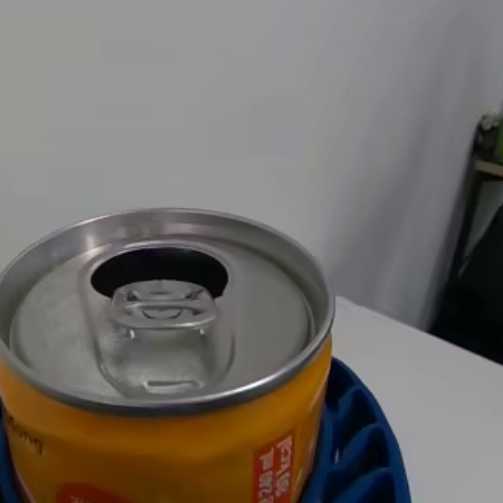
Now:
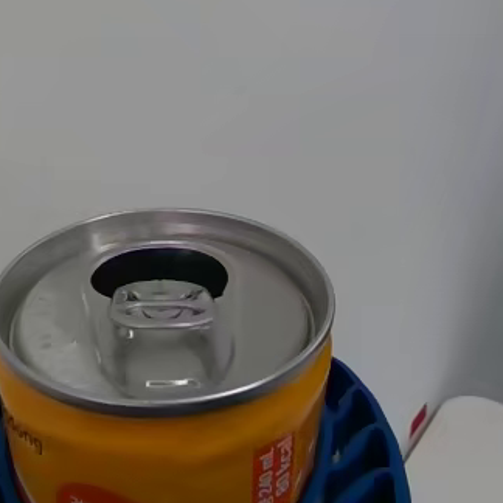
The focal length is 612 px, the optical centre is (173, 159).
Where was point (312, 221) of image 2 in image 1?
[219, 176]
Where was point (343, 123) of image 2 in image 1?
[245, 115]
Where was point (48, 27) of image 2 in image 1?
[81, 82]
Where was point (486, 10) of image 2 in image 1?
[364, 25]
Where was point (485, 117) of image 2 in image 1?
[358, 100]
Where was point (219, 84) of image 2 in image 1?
[167, 100]
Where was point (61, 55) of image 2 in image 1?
[85, 95]
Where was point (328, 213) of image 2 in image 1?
[230, 171]
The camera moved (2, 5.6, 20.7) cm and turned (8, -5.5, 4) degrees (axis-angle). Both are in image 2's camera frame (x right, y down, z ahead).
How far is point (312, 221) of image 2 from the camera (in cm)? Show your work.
In image 1: (219, 176)
Lens distortion: small
Corrected for the turn = (219, 176) rotated by (-8, 5.5, -4) degrees = (284, 258)
Disparity in y = 258 − 221 = 37 px
Pixels from centre = 258 − 159 = 99 px
Depth = (focal length × move down − pixels from centre × move ahead) / disparity = (612 × 5.6 − 99 × 20.7) / 37 = (3427.2 − 2049.3) / 37 = 1377.9 / 37 = 37.2 cm
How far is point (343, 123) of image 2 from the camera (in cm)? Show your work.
In image 1: (245, 115)
Lens distortion: small
Corrected for the turn = (245, 115) rotated by (-8, 5.5, -4) degrees = (305, 193)
Disparity in y = 193 − 123 = 70 px
Pixels from centre = 193 − 159 = 34 px
Depth = (focal length × move down − pixels from centre × move ahead) / disparity = (612 × 5.6 − 34 × 20.7) / 70 = (3427.2 − 703.8) / 70 = 2723.4 / 70 = 38.9 cm
